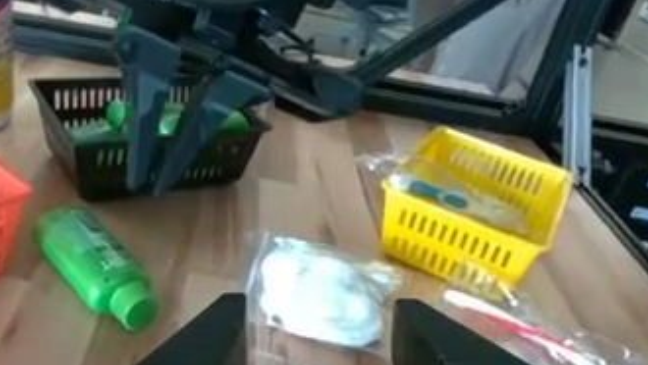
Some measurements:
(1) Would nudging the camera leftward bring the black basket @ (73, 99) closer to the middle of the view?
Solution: Yes.
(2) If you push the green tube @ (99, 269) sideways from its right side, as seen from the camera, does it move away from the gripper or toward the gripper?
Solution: Away from the gripper.
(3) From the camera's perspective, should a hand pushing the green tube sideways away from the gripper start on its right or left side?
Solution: Right.
